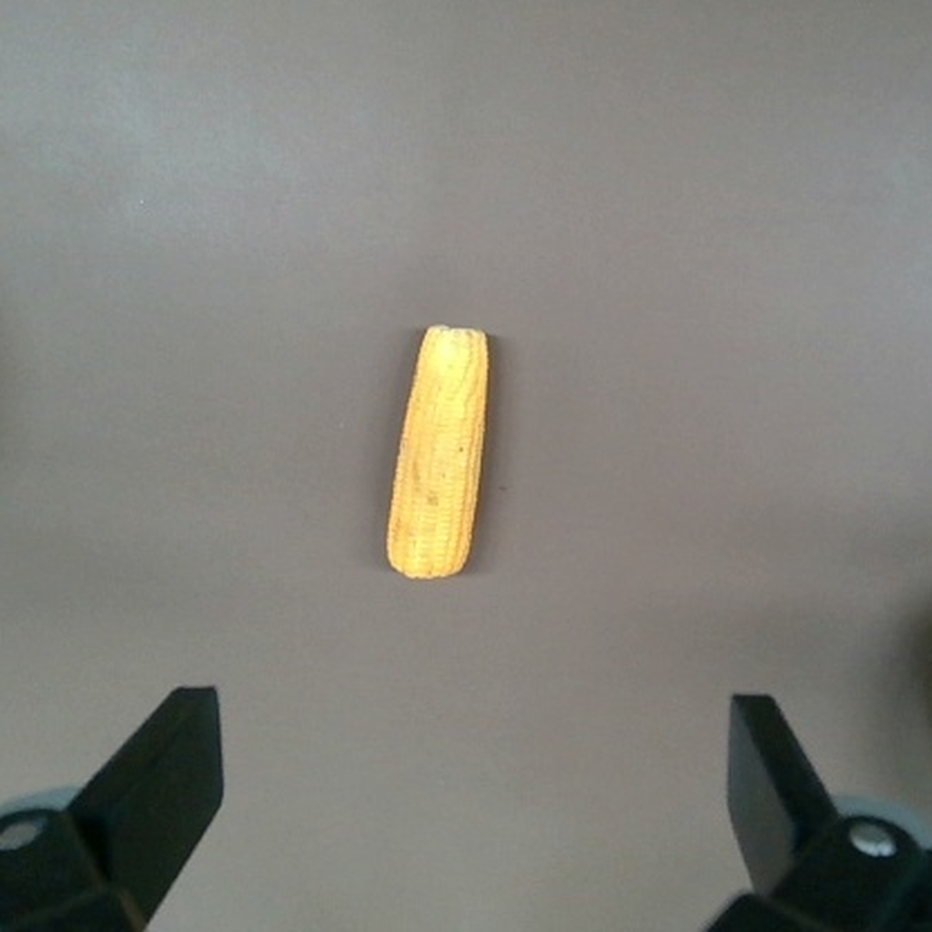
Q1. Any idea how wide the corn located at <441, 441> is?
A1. 4.8 cm.

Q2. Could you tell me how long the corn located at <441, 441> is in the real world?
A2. 15.0 cm.

